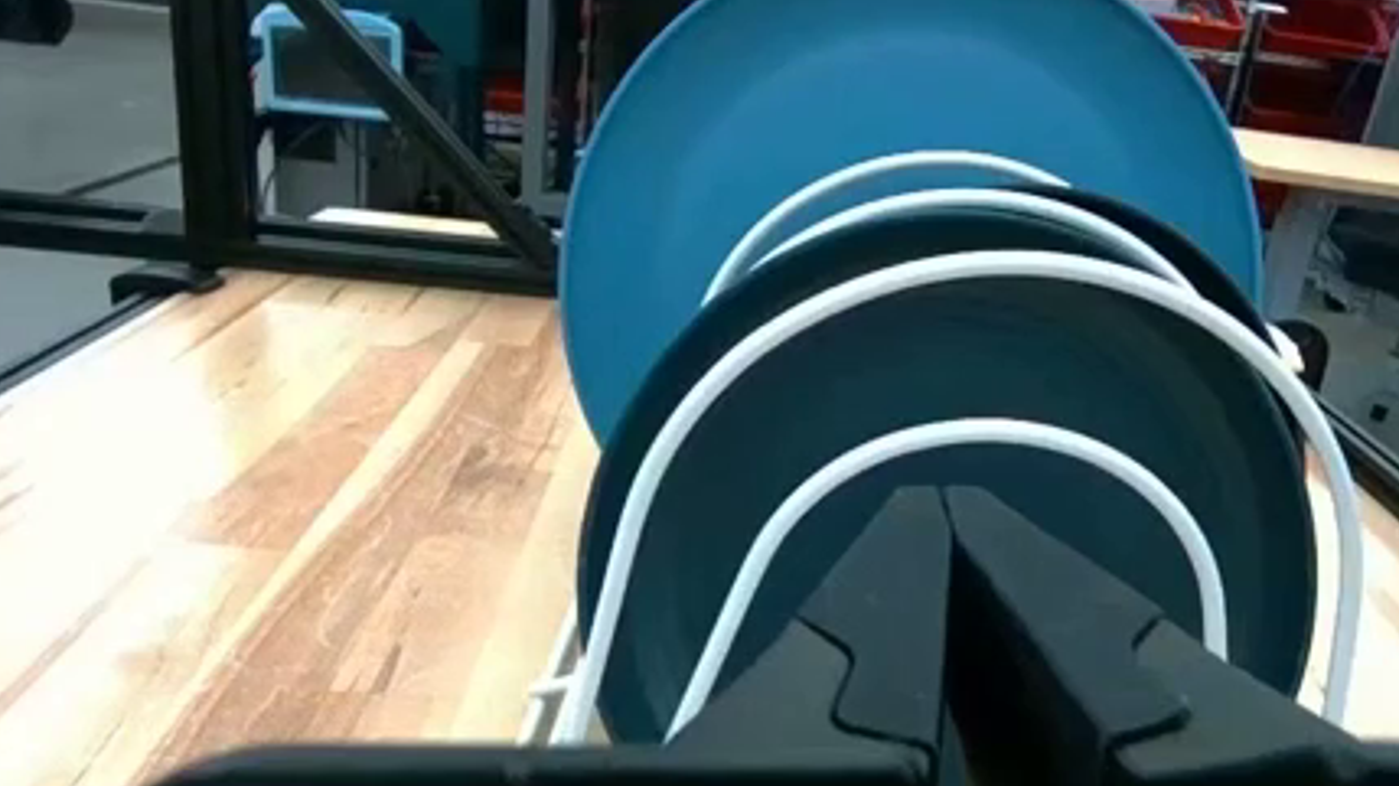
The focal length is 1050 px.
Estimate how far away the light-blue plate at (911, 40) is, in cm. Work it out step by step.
Actual span ≈ 24.5 cm
Opposite edges: (568, 220), (1203, 84)
Span in pixels = √((1203 − 568)² + (220 − 84)²) = 649 px
Depth = focal length × actual span / span in pixels = 1050 × 24.5 / 649 = 39.6 cm
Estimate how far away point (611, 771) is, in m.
0.03
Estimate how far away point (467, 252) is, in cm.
76.2
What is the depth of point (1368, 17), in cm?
384.0
